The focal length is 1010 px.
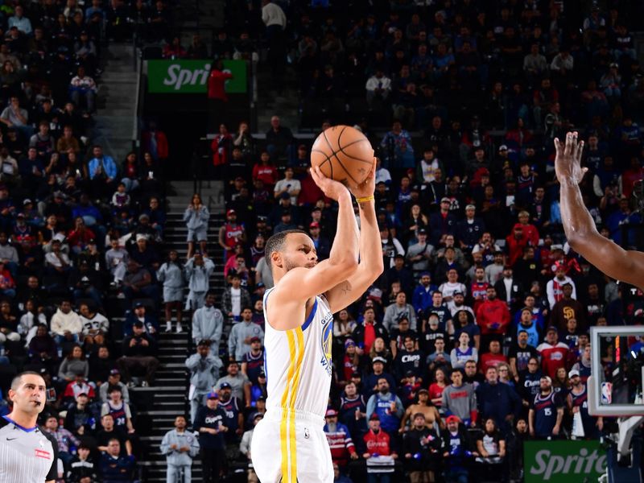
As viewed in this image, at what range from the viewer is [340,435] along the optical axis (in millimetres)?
15852

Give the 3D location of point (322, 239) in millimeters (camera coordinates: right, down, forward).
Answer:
(8, -38, 19234)

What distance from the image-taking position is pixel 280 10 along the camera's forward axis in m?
26.0

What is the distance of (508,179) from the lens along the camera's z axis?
69.5 feet

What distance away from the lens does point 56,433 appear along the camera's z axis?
52.3ft

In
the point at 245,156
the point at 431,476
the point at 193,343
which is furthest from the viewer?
the point at 245,156

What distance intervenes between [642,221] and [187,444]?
27.1 feet

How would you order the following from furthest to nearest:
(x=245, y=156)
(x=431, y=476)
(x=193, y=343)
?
(x=245, y=156) → (x=193, y=343) → (x=431, y=476)

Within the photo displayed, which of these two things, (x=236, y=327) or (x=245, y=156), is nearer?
(x=236, y=327)

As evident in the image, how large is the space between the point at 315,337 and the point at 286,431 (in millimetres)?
577

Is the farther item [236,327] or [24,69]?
[24,69]

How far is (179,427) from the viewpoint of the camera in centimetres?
1633

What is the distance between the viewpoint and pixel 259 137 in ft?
79.7

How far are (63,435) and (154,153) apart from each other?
31.6 ft

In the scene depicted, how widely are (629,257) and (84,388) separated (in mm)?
13349

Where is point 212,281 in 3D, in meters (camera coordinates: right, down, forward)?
(-2.24, 0.82, 20.83)

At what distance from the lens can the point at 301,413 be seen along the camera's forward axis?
5996mm

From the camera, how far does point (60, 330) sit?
59.8 ft

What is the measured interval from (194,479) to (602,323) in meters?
7.46

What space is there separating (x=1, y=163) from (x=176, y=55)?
615 centimetres

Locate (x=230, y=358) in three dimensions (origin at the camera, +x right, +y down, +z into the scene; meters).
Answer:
(-1.60, 2.05, 17.73)

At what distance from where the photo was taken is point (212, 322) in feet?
60.3
